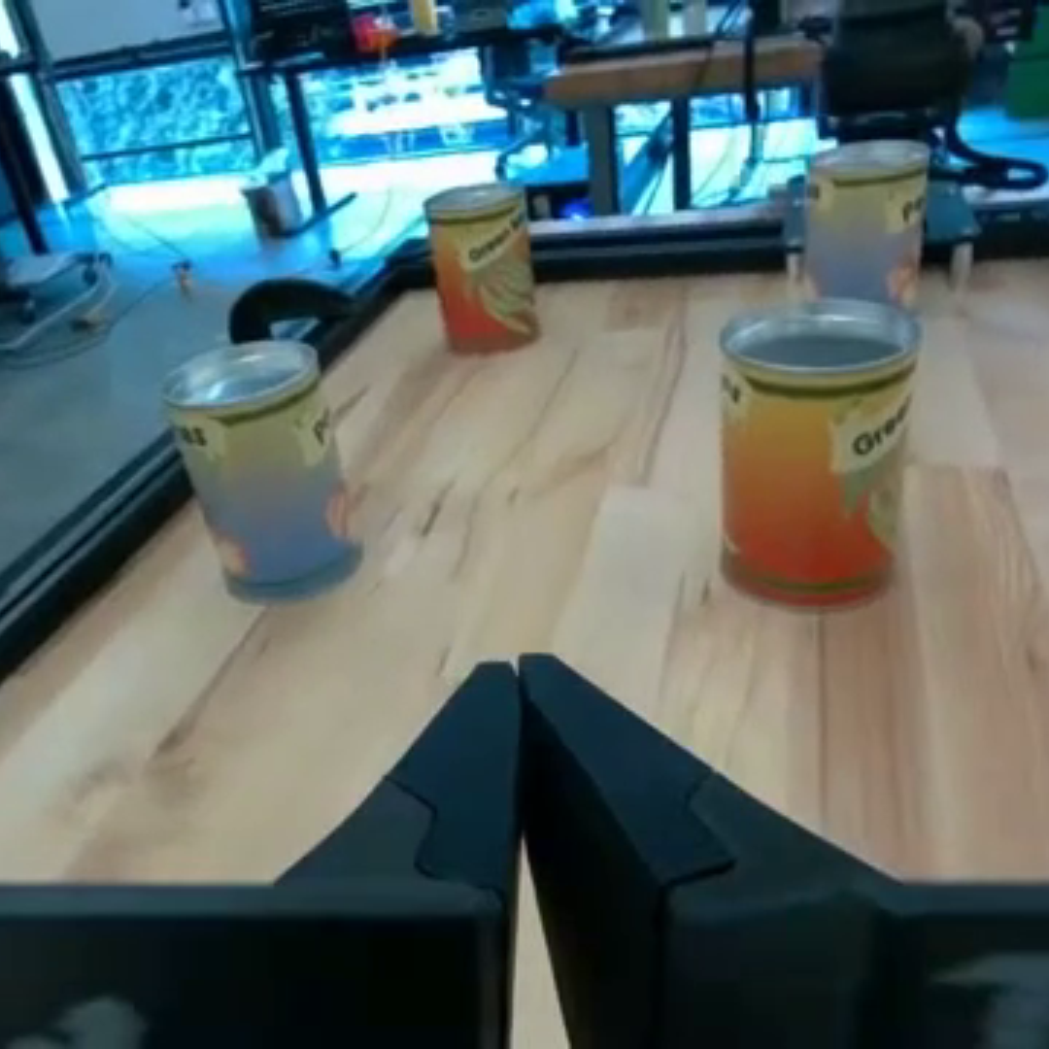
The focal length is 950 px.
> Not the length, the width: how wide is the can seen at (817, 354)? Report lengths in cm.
6.1 cm.
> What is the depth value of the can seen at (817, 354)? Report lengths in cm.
32.1 cm.
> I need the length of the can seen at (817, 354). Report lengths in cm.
11.2 cm.
